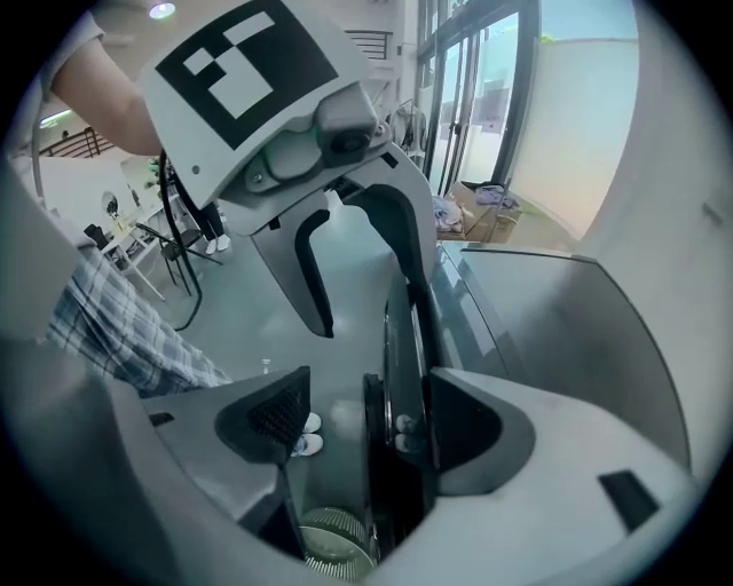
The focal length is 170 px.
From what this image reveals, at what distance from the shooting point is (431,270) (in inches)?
5.60

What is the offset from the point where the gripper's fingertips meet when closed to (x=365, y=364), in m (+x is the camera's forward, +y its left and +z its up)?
(0.861, 0.021, -0.398)

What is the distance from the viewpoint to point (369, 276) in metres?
1.434

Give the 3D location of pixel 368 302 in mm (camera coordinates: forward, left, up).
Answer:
(1256, 17, -107)

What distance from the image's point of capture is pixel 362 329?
1.118 m

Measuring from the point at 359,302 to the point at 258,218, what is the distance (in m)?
1.178

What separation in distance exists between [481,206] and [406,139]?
206.0 centimetres

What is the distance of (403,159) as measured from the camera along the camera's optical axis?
100 millimetres

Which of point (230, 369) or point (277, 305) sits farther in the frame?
point (277, 305)

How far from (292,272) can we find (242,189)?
0.194ft

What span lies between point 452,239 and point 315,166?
105.0cm

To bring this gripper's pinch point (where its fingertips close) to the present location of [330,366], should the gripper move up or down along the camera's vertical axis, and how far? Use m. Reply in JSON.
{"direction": "down", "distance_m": 0.411}

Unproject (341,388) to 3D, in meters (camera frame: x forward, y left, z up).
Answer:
(0.869, 0.159, -0.556)

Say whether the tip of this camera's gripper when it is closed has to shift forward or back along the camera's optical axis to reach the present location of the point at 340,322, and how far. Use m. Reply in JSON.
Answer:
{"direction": "forward", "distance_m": 1.040}

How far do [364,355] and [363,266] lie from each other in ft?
2.625

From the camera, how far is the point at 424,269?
0.455 ft

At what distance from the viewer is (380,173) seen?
0.100m

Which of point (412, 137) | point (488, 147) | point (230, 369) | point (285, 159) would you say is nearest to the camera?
point (285, 159)

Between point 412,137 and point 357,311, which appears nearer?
point 357,311

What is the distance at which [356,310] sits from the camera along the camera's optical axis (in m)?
1.209

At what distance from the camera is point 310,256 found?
0.114 metres

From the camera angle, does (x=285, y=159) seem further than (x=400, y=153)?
No

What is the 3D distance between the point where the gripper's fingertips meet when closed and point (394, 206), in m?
0.119

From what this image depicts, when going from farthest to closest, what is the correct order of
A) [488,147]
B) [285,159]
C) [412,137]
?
[412,137]
[488,147]
[285,159]

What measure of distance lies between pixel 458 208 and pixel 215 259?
2.356 meters

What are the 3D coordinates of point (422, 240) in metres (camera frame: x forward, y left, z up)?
(0.127, -0.039, 0.036)

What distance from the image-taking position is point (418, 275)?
142 mm
